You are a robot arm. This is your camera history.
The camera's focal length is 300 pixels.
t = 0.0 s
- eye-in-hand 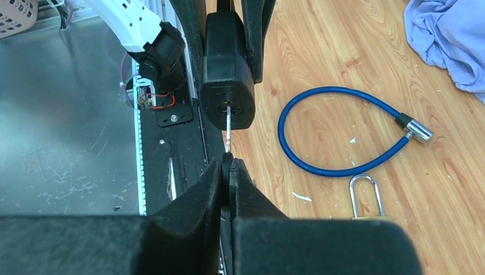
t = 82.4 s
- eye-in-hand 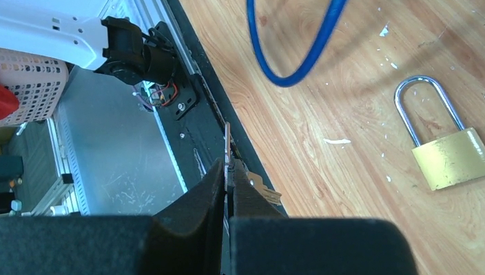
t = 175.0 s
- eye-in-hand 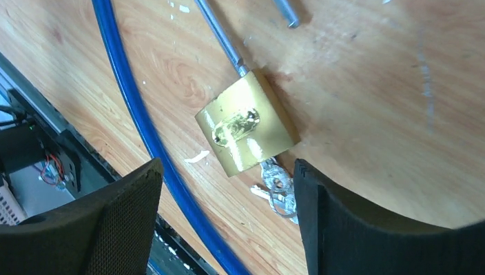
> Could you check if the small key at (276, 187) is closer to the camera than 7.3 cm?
no
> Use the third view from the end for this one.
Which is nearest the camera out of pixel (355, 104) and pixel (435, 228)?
Pixel (435, 228), by the look of it.
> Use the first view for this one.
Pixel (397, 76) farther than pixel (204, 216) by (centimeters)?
by 48.4 cm
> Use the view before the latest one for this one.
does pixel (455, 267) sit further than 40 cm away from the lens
no
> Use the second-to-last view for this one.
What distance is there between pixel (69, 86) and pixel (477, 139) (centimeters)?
I'd say 91.3 cm.
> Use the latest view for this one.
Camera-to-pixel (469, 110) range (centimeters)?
I'd say 11.1 cm.
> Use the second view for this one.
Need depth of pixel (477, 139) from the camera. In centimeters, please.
Roughly 27.2 cm.
